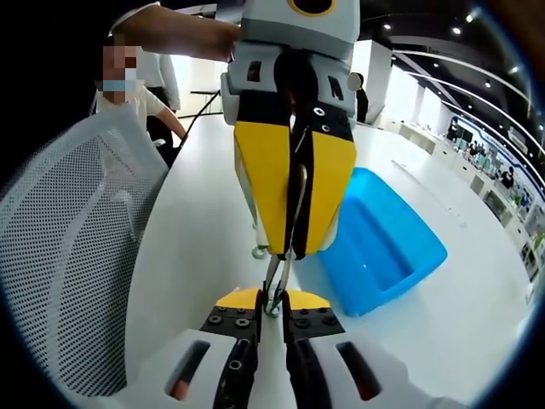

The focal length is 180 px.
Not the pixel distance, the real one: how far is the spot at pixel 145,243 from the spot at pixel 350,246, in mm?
About 203mm
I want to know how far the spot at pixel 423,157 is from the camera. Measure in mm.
About 608mm
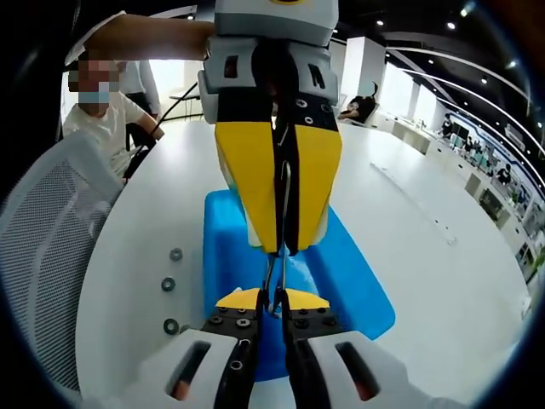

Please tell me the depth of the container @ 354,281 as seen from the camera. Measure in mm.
About 130mm
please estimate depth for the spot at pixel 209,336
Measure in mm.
About 52mm
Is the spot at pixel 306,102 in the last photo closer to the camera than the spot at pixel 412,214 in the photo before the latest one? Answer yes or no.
Yes
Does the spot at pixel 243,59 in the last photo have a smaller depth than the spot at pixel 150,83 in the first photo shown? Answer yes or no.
Yes
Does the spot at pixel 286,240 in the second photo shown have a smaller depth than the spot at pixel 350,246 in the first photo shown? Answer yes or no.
Yes
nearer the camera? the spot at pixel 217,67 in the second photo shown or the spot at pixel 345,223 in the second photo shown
The spot at pixel 217,67 in the second photo shown
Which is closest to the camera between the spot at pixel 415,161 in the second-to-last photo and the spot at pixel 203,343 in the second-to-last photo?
The spot at pixel 203,343 in the second-to-last photo
